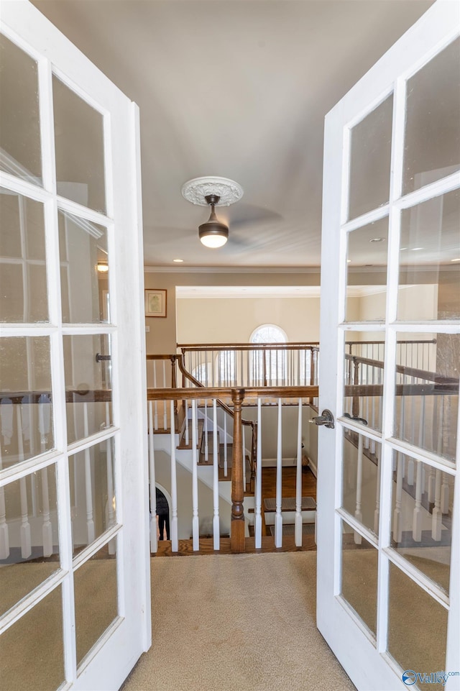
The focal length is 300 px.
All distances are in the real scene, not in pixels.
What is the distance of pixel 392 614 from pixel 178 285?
524cm

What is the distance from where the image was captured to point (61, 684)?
0.84 metres

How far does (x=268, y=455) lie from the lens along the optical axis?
583cm

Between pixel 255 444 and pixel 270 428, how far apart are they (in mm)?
1743

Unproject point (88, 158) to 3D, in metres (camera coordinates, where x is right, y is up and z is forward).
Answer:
(-0.44, 0.58, 0.94)

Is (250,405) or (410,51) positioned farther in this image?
(250,405)

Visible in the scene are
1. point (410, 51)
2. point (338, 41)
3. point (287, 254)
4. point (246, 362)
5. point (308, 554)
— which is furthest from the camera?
point (246, 362)

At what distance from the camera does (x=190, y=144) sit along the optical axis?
1820 millimetres

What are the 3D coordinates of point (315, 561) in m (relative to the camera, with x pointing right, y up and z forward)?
(0.48, -1.21, 1.69)

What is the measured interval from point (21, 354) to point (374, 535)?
3.83 feet

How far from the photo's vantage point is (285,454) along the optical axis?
5.89 metres

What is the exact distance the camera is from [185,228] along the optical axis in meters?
3.41

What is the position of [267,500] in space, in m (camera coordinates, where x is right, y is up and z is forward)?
(0.59, -2.42, 4.73)

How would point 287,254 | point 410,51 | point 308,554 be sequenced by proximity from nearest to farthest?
point 410,51, point 308,554, point 287,254

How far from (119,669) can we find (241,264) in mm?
4973

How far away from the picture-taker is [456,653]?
0.68 m

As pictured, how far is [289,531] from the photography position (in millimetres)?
4582

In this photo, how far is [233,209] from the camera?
115 inches

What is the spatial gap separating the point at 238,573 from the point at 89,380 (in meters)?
1.33

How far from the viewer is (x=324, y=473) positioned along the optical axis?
3.88 ft

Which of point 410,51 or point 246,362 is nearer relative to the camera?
point 410,51

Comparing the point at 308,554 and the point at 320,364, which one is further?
the point at 308,554

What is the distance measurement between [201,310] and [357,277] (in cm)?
791
